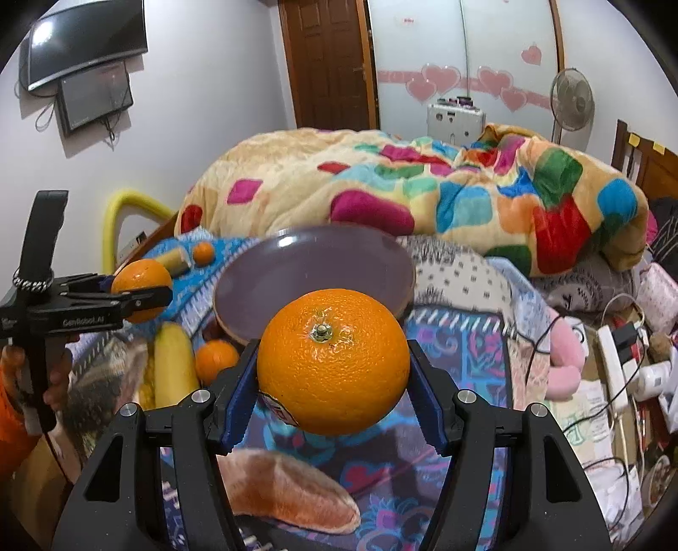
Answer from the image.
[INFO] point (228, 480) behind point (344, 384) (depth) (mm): 28
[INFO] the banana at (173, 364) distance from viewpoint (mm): 165
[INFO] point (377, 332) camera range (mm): 93
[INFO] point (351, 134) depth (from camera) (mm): 891
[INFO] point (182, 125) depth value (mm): 1229
